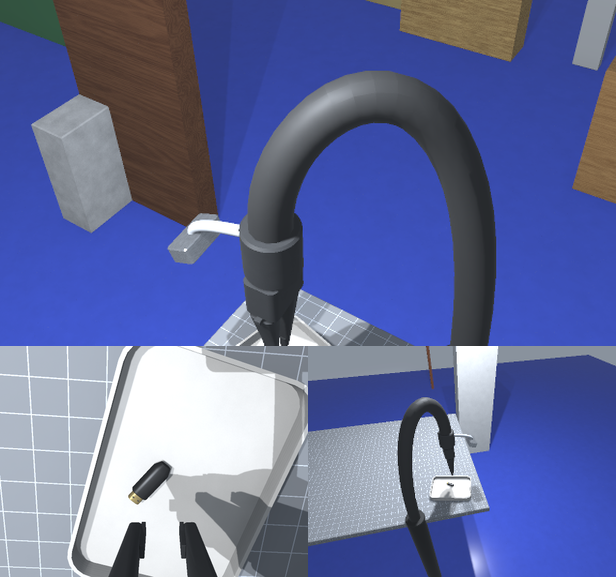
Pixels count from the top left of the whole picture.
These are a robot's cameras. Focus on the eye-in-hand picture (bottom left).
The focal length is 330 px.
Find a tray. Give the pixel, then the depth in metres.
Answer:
(207,454), 0.269 metres

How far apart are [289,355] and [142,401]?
116mm

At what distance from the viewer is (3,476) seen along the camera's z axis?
276 mm

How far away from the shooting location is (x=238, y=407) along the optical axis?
25.6 centimetres

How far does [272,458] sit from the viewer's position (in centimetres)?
27.1

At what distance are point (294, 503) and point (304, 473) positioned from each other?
0.096 ft

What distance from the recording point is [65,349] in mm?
242

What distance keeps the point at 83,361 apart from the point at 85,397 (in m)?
0.028

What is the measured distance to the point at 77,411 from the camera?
0.847 ft

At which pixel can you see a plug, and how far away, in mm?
[149,482], 265 mm

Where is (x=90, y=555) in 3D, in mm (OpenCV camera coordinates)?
(-58, 86, 302)

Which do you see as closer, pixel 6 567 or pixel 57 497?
pixel 57 497

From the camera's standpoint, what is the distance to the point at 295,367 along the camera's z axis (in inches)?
9.80

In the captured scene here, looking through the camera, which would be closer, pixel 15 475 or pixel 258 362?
pixel 258 362

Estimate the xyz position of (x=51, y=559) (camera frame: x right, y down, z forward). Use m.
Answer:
(-0.095, 0.091, 0.306)

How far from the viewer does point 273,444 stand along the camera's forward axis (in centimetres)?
26.7

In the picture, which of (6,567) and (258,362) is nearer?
(258,362)

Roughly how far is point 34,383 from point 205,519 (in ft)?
0.590

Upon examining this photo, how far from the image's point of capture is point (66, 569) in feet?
1.018
